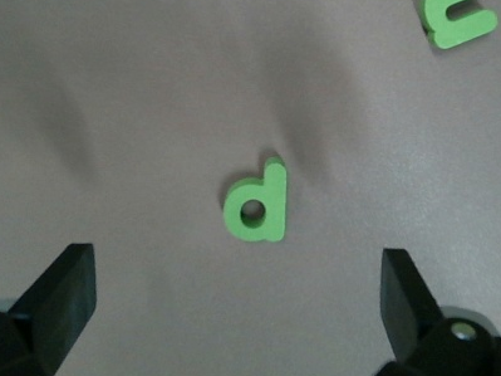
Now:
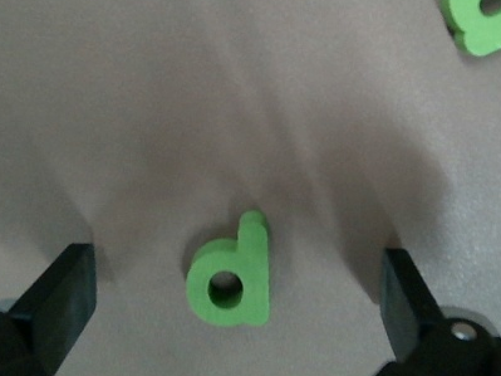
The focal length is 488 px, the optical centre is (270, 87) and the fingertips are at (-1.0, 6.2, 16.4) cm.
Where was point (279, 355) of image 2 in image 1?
[290, 265]
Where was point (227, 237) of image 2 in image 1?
[256, 176]
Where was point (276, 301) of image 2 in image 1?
[290, 224]
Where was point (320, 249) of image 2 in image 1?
[325, 187]
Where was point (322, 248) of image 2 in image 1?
[326, 186]
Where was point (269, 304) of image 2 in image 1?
[284, 226]
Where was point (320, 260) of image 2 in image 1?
[324, 195]
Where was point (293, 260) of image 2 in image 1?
[304, 194]
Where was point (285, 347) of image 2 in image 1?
[295, 260]
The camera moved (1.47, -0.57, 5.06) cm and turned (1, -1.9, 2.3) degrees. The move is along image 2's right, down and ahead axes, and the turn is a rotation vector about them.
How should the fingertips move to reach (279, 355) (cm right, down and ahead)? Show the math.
In image 1: (290, 265)
Lens distortion: small
Corrected for the turn = (290, 265) rotated by (-1, 1.9, -2.3) degrees = (314, 274)
Shift in y = 274 - 355 = -81 px
Pixels from centre = 274 - 87 = 187 px
Depth = (focal length · move down - pixels from centre · move ahead) / shift = (488 · (-0.57) - 187 · 5.06) / (-81) = (-278.16 - 946.22) / (-81) = -1224.38 / (-81) = 15.1 cm
Right of the camera = (x - centre x) · depth / focal length = (279 - 270) · 15.1 / 488 = 0.3 cm
Down from the camera = (y - centre y) · depth / focal length = (355 - 87) · 15.1 / 488 = 8.3 cm
From the fingertips = (right, down, depth) - fingertips = (0.3, 8.3, 15.1) - (-1.0, 6.2, 16.4) = (1.3, 2.1, -1.3) cm
Between the fingers? no
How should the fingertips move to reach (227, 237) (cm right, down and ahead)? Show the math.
In image 1: (256, 176)
Lens distortion: small
Corrected for the turn = (256, 176) rotated by (-1, 1.9, -2.3) degrees = (276, 185)
Shift in y = 185 - 237 = -52 px
Pixels from centre = 185 - 87 = 98 px
Depth = (focal length · move down - pixels from centre · move ahead) / shift = (488 · (-0.57) - 98 · 5.06) / (-52) = (-278.16 - 495.88) / (-52) = -774.04 / (-52) = 14.9 cm
Right of the camera = (x - centre x) · depth / focal length = (227 - 270) · 14.9 / 488 = -1.3 cm
Down from the camera = (y - centre y) · depth / focal length = (237 - 87) · 14.9 / 488 = 4.6 cm
From the fingertips = (right, down, depth) - fingertips = (-1.3, 4.6, 14.9) - (-1.0, 6.2, 16.4) = (-0.3, -1.6, -1.5) cm
Between the fingers? maybe
